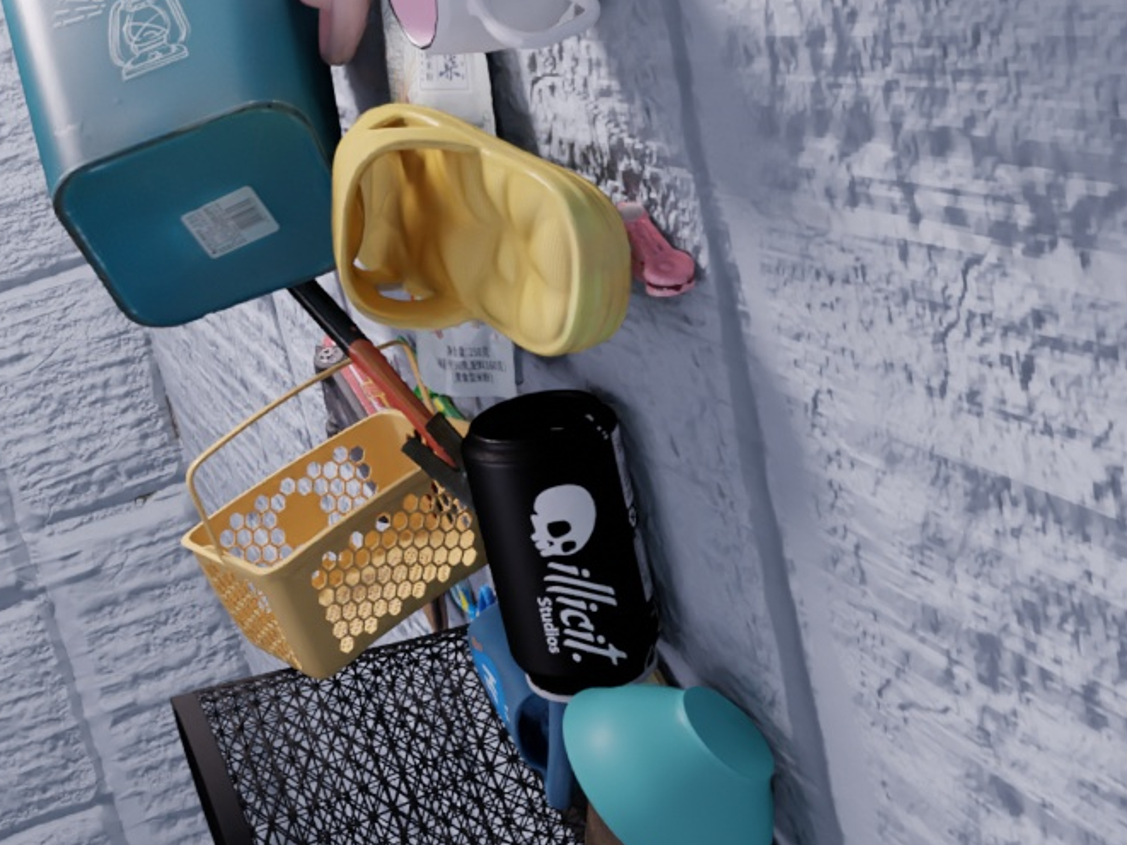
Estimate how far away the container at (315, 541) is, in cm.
102.6
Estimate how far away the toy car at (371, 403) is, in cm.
120.7
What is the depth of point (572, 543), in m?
0.764
